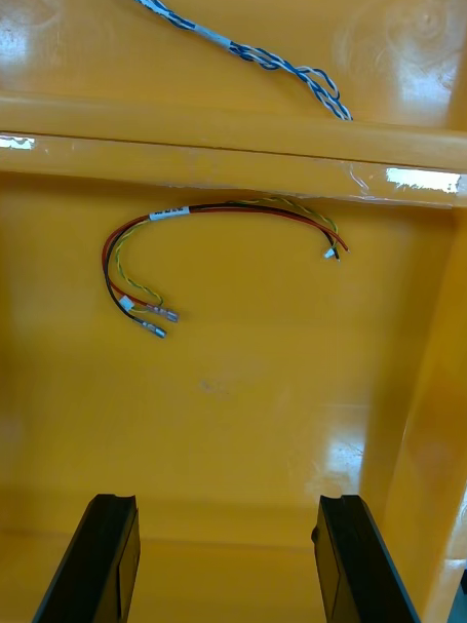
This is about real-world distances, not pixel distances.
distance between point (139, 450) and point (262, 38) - 269 mm.
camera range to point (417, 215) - 241 mm.
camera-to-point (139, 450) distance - 290 mm.
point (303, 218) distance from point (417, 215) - 68 mm.
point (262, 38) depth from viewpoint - 212 mm.
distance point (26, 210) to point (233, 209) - 123 mm.
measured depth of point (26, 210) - 238 mm.
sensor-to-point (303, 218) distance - 240 mm.
